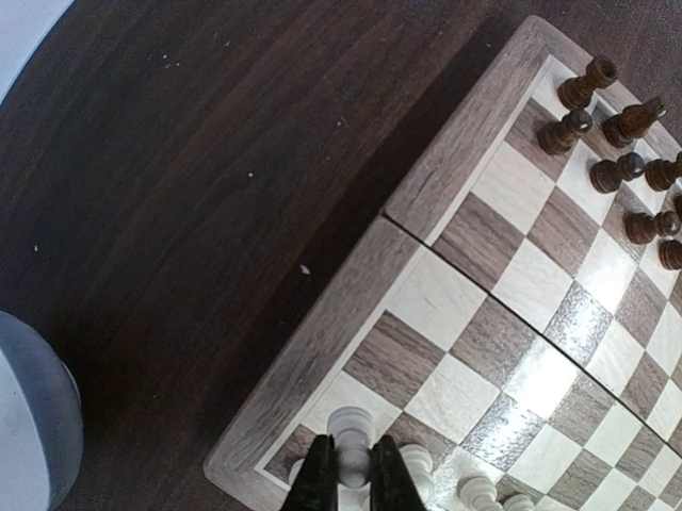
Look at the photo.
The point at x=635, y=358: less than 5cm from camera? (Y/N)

N

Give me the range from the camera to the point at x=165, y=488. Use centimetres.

16.2cm

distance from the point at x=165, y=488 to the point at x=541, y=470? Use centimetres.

20.2cm

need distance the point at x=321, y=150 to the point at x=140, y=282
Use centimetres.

11.5cm

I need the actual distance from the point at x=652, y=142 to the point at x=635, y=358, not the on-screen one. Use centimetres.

11.4cm

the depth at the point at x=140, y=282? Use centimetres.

16.5cm

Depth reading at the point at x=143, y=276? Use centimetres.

16.5cm

